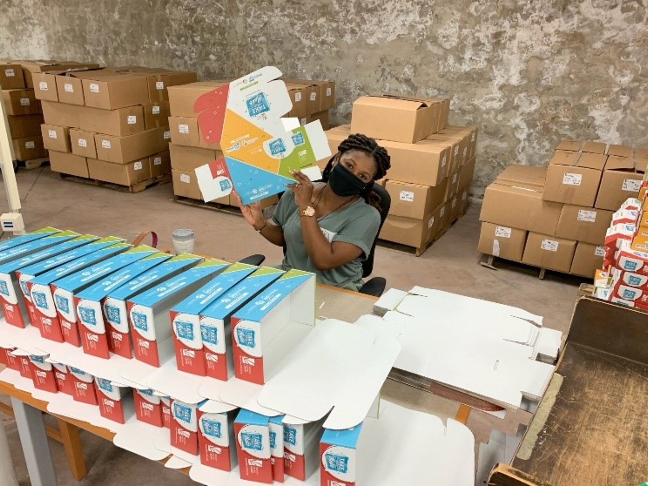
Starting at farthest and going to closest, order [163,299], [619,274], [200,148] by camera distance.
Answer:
[200,148], [619,274], [163,299]

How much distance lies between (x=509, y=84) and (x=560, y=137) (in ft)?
2.09

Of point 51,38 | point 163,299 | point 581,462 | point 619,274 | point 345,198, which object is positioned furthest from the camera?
point 51,38

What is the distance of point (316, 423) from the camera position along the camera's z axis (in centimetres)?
107

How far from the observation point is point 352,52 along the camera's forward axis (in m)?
4.96

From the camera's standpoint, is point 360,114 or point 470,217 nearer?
point 360,114

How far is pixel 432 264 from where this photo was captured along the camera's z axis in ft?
12.4

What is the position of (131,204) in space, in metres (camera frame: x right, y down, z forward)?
(-1.83, -0.36, 4.81)

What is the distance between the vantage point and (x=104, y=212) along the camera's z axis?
4.59 meters

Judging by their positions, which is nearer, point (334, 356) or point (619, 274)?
point (334, 356)

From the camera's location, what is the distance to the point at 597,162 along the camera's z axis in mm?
3363

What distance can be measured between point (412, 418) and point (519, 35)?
403 cm

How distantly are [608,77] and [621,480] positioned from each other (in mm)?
4204

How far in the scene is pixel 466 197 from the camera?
4781mm

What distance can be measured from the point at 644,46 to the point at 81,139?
498cm

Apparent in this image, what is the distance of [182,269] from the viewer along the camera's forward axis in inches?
51.8

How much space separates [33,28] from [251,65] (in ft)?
11.4

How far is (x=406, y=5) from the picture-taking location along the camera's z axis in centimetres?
459

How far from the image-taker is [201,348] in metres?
1.08

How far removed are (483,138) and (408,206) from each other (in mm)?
1524

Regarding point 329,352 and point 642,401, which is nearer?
point 642,401

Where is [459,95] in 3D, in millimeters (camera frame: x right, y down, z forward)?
(1242, -1352, 4675)

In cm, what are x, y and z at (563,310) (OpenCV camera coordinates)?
(152, 43, 324)
